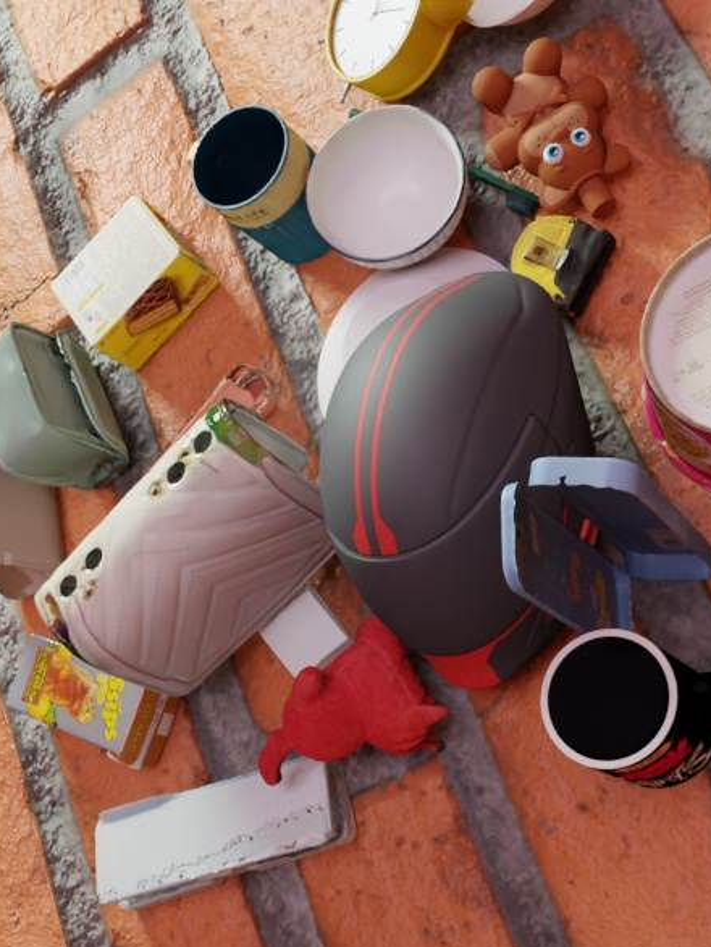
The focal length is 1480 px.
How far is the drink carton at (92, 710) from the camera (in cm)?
113.6
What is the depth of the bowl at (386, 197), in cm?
108.2
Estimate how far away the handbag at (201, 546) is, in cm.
103.4
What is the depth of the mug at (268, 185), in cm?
112.9
